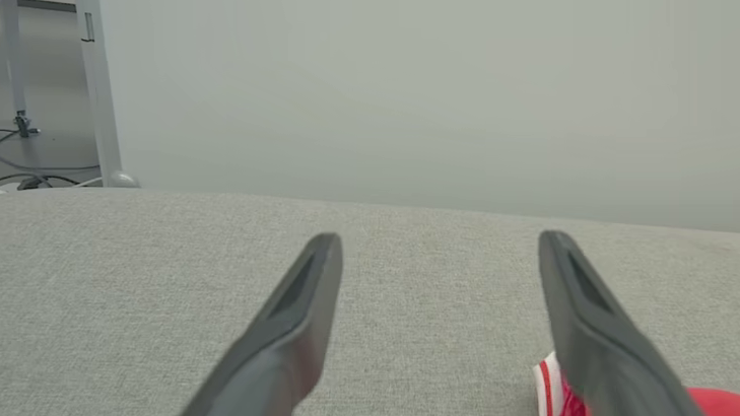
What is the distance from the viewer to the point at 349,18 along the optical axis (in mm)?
576

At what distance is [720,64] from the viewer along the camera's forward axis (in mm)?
583

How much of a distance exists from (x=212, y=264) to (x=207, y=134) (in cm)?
34.9

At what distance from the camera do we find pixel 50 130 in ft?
4.133

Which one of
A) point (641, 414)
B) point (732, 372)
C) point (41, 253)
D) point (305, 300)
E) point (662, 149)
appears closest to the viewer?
point (641, 414)

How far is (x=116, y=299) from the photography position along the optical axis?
0.984 ft

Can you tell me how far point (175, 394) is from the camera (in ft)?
0.800

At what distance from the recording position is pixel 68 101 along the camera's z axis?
143.9cm

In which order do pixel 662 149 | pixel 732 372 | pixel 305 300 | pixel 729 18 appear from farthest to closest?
1. pixel 662 149
2. pixel 729 18
3. pixel 732 372
4. pixel 305 300

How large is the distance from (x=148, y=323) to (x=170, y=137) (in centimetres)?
41.7

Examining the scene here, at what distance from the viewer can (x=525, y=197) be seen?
677mm

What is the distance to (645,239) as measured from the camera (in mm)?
430

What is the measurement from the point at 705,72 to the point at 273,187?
0.581 metres

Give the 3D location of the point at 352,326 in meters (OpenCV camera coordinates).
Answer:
(-0.010, 0.070, 0.293)

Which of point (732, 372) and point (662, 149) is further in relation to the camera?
point (662, 149)

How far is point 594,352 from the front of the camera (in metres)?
0.076

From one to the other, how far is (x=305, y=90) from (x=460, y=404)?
459 mm

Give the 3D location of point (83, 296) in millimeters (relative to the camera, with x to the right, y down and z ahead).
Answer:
(-166, 52, 302)

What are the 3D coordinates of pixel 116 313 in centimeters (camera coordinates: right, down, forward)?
(-14.2, 6.0, 29.1)

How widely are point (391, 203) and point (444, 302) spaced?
1.225 ft

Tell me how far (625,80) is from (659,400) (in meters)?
0.632

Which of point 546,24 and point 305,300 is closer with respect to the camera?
point 305,300

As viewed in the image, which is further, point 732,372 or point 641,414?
point 732,372
